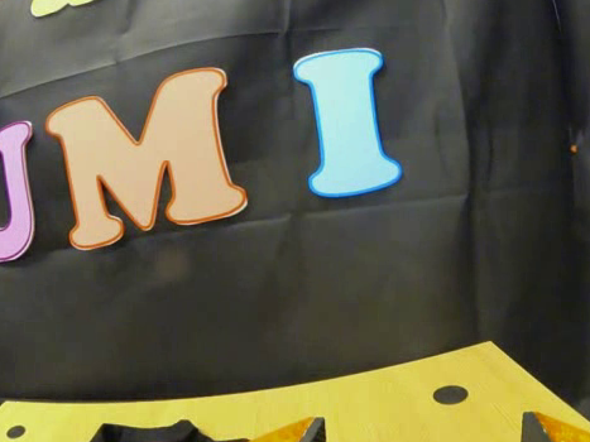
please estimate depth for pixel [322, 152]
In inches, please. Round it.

Approx. 28 inches.

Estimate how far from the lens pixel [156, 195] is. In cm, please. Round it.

Approx. 72 centimeters.

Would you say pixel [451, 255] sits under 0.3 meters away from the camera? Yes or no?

No.

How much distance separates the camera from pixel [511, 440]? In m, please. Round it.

Approx. 0.39 meters.

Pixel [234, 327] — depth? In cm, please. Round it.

Approx. 73 centimeters.

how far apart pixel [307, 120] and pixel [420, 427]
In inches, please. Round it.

Approx. 23 inches.

